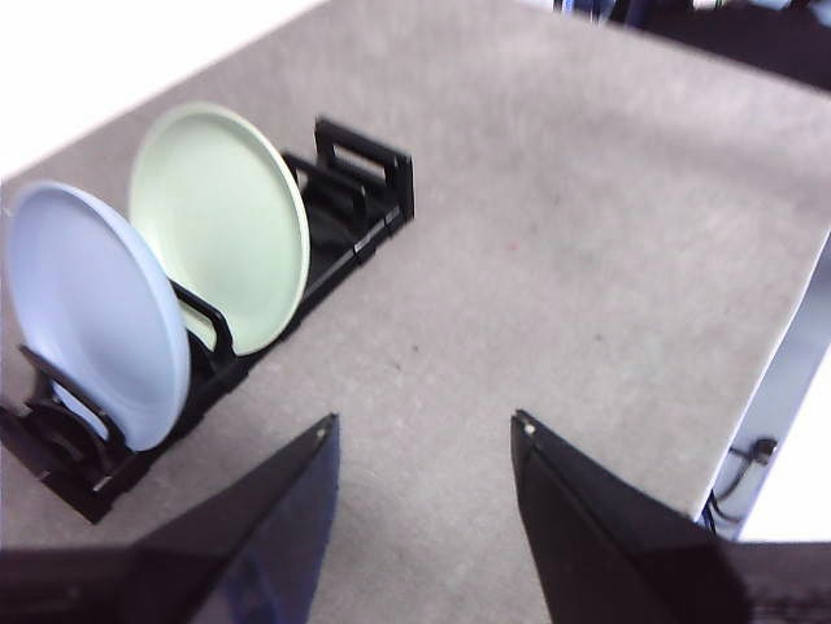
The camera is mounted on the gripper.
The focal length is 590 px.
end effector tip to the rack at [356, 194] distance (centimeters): 44.2
